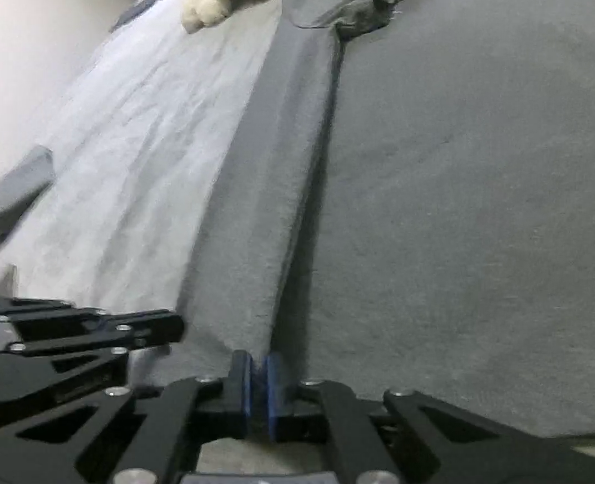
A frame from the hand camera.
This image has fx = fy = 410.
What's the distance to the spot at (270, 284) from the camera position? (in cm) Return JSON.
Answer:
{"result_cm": 20.7}
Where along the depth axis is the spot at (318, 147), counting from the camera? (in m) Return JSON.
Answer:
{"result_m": 0.272}
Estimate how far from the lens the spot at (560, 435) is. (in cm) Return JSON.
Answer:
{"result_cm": 11.6}
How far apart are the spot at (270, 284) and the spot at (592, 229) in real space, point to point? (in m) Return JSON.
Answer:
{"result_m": 0.160}
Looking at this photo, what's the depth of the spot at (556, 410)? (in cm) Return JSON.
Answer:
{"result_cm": 12.1}
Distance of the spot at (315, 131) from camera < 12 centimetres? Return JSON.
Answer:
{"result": false}
